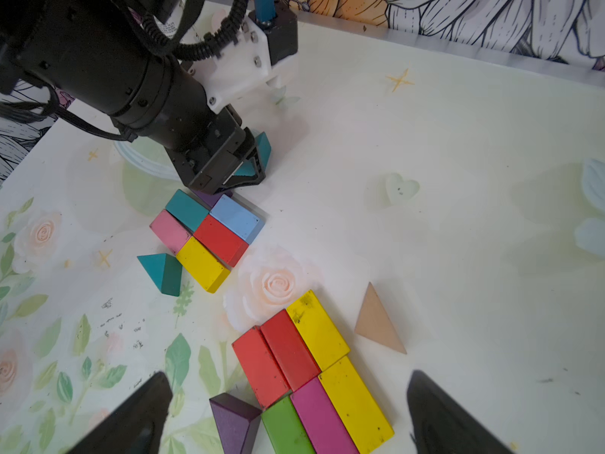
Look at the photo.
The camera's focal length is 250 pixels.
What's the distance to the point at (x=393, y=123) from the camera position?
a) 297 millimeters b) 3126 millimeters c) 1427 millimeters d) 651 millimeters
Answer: a)
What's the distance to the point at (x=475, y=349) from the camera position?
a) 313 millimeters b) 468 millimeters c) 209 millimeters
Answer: c)
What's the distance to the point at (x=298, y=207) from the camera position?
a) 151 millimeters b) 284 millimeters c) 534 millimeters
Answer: b)
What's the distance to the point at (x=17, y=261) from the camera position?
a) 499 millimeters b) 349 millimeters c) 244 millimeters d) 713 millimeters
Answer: b)
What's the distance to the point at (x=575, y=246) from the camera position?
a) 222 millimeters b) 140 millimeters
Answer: a)
